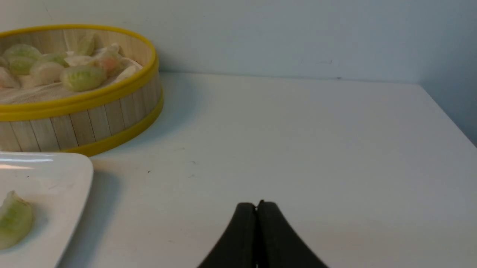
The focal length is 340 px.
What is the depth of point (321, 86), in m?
0.574
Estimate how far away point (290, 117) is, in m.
0.484
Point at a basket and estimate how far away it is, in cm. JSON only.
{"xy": [93, 119], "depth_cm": 36.9}
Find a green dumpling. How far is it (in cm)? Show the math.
Position in the image: (13, 220)
Endpoints: (17, 194), (17, 243)
Span in pixels = 243 - 194 = 49 px
True span ≈ 4.2 cm
Depth = focal length · true span / span in pixels = 340 · 4.2 / 49 = 29.1 cm
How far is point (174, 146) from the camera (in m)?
0.410
